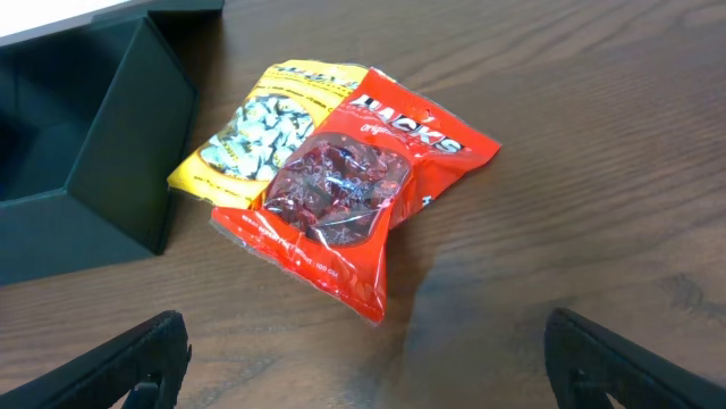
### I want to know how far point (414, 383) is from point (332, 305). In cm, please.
approximately 5.9 cm

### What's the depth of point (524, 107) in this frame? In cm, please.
approximately 26.1 cm

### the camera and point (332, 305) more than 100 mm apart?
yep

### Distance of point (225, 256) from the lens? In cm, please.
approximately 24.1 cm

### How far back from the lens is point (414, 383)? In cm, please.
approximately 17.7 cm

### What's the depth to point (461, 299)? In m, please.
approximately 0.195 m

